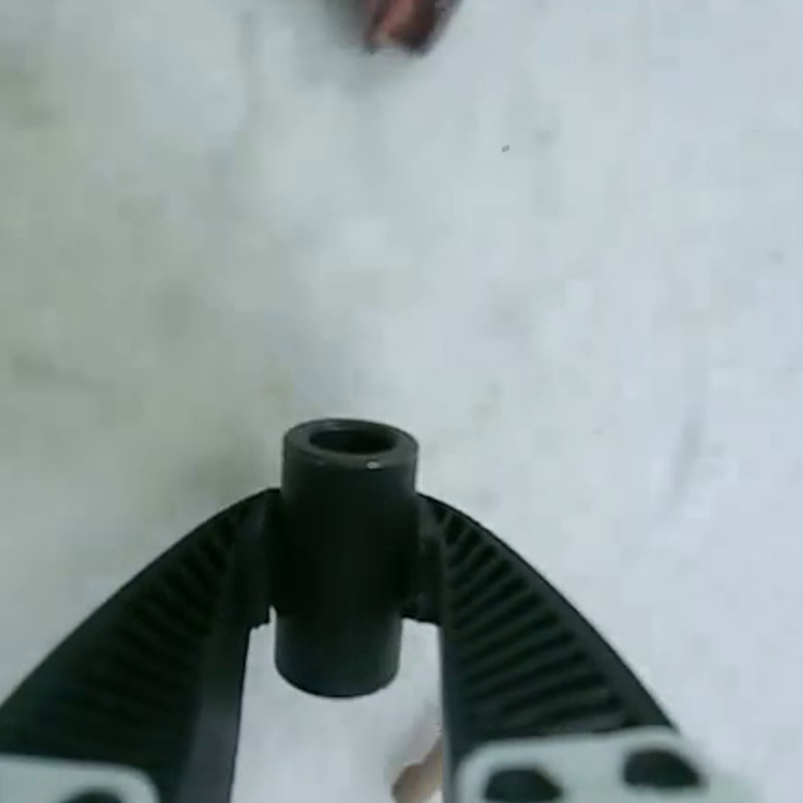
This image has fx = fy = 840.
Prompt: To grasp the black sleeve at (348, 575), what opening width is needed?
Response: around 19 mm

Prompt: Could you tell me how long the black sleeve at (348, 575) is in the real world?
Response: around 41 mm

